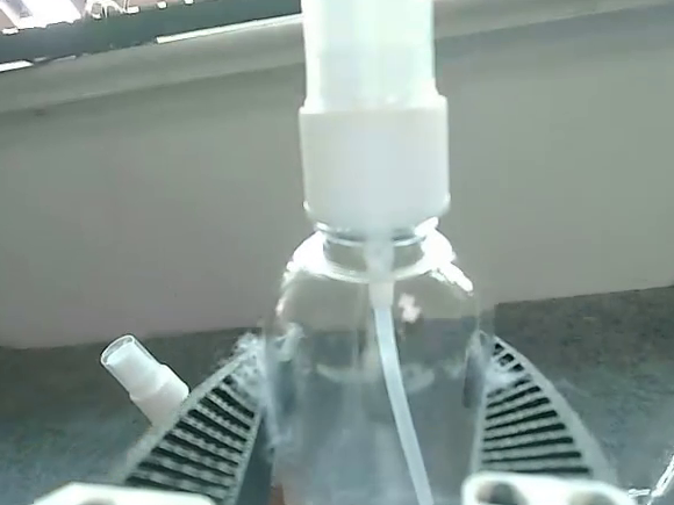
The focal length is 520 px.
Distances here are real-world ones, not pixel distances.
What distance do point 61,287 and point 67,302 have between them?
17mm

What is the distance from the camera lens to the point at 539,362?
40.1cm

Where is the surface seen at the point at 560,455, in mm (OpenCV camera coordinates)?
(36, 33, 86)

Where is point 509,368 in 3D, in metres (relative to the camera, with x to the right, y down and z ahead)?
(0.034, 0.023, 0.104)

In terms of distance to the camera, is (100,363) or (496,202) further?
(100,363)

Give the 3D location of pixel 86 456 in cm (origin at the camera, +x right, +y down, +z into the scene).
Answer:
(-18.9, 15.5, 39.4)

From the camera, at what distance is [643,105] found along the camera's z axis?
0.385 m

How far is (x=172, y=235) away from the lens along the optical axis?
45.5 cm

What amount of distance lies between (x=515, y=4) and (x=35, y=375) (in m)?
0.525

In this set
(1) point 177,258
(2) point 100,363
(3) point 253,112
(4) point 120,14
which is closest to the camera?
(4) point 120,14

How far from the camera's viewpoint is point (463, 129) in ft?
1.315

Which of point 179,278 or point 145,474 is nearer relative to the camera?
point 145,474

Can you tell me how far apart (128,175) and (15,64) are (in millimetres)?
108

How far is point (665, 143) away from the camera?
1.298 feet

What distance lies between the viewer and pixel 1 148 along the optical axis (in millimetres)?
429

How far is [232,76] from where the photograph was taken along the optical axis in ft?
1.271

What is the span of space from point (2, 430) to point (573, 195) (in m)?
0.511

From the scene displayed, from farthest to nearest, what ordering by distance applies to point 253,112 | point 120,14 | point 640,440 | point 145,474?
point 253,112, point 120,14, point 640,440, point 145,474

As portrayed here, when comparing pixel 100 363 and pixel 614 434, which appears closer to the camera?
pixel 614 434

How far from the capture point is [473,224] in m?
0.434

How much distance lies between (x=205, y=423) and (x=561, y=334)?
0.390 metres

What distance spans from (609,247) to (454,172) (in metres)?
0.144

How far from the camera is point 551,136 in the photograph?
1.309 feet
